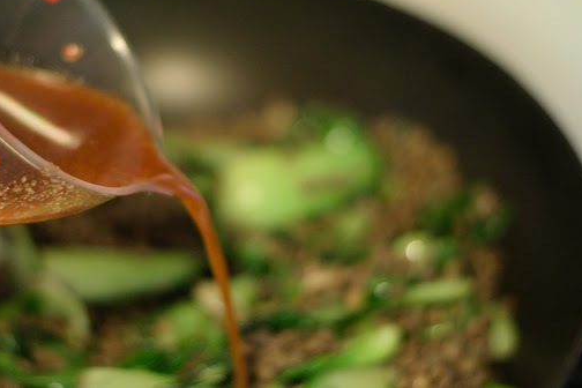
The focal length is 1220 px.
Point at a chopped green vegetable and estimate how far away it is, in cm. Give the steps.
Pixel: (297, 177)
Endpoints: (216, 204), (377, 150)
Apparent size = sqrt((377 - 216)^2 + (204 - 150)^2) = 170 px
Actual size ≈ 5.5 cm
Distance from the camera = focal length * actual size / apparent size = 1220 * 5.5 / 170 = 39.5 cm
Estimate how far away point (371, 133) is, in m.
0.409
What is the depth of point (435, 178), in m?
0.390
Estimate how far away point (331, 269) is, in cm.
36.6
